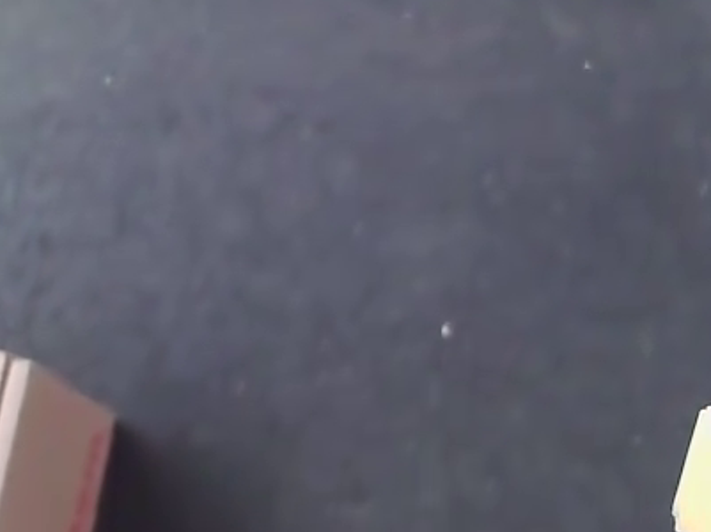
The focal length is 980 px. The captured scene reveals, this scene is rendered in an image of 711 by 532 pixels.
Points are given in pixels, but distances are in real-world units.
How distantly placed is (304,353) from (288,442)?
0.033 m

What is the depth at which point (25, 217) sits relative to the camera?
0.377m

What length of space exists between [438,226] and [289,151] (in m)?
0.065

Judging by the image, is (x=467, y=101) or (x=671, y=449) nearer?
(x=671, y=449)

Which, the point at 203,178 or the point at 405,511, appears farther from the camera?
the point at 203,178

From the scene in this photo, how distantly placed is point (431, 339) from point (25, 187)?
0.176 meters

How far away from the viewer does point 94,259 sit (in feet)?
1.210

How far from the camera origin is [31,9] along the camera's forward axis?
41.5 cm

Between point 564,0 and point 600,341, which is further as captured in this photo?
point 564,0

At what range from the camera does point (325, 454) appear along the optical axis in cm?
33.7

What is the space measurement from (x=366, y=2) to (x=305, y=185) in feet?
0.294

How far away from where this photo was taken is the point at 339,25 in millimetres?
400

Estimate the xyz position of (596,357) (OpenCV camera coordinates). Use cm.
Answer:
(8.7, 3.3, 34.4)

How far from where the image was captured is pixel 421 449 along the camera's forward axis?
0.336 metres

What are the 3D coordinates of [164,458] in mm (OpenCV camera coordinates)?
(-68, 69, 340)

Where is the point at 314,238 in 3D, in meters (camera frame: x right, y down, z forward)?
(-0.015, -0.010, 0.366)

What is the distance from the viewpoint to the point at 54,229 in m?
0.374

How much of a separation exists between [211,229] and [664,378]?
0.179 m

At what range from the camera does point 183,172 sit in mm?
379

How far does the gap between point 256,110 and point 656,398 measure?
0.629 ft

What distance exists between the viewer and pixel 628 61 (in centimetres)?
38.7
